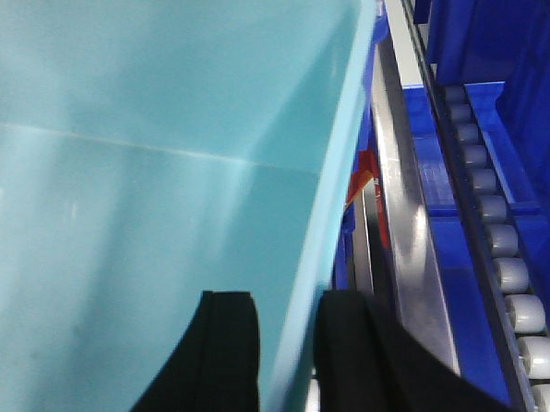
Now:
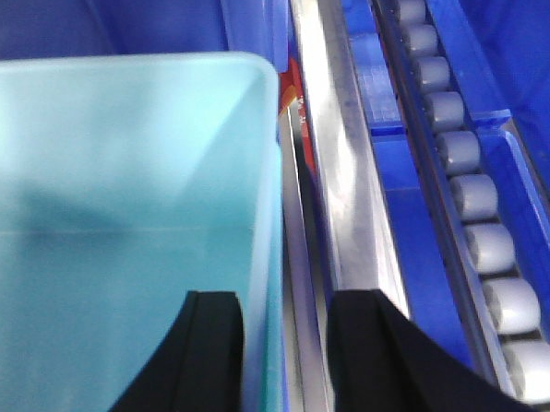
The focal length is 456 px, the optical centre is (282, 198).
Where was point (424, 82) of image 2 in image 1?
[469, 164]
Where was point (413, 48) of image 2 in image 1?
[463, 141]
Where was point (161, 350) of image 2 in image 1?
on the gripper
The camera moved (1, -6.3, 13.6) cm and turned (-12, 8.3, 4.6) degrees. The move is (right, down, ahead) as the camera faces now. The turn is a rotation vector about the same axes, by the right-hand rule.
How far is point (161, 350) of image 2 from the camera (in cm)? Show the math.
Same point in image 1: it moves with the camera, so can't triangulate
Depth: about 9.3 cm
